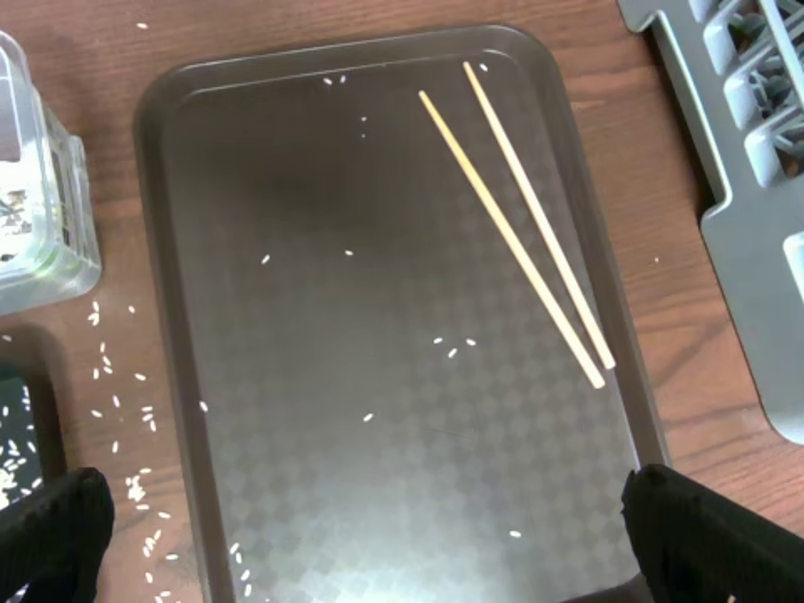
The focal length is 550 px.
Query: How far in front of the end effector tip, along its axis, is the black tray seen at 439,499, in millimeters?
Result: Roughly 185 mm
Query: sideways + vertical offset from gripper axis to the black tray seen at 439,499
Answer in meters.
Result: Right 0.044 m / down 0.194 m
